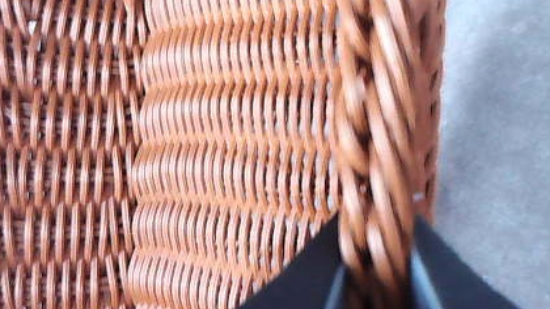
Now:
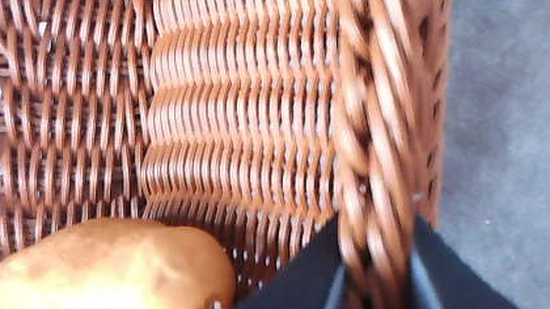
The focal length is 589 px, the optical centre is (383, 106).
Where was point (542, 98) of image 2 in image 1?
[470, 159]
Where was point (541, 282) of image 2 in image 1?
hidden
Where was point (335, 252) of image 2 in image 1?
on the gripper
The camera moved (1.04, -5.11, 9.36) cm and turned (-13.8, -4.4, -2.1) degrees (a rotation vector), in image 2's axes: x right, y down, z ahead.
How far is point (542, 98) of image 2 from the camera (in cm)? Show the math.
Match in image 1: (470, 159)
Lens distortion: small
With the camera's turn undone = (470, 159) rotated by (13.8, 4.4, 2.1) degrees = (518, 20)
Disparity in y = 20 - 98 = -78 px
Pixels from centre = 20 - 106 = -86 px
Depth = (focal length * move down - pixels from centre * move ahead) / disparity = (589 * (-5.11) - (-86) * 9.36) / (-78) = (-3009.79 - (-804.96)) / (-78) = -2204.83 / (-78) = 28.3 cm
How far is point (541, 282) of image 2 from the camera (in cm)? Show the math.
Match in image 1: hidden, so can't triangulate
Depth by eye ~ 26.2 cm
